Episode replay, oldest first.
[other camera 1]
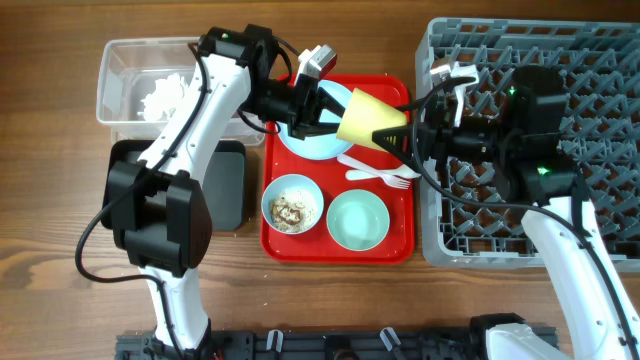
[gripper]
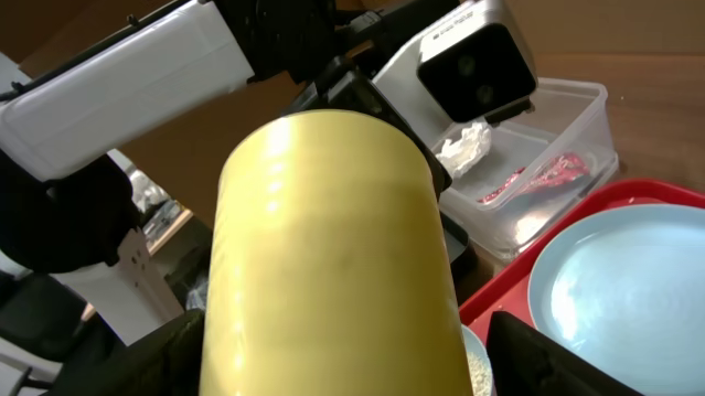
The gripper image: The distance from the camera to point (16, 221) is 248mm.
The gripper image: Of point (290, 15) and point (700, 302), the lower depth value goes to point (290, 15).
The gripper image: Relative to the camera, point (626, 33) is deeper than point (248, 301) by 431mm.
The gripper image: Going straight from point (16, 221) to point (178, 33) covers 180mm.
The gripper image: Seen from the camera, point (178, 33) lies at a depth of 210mm.
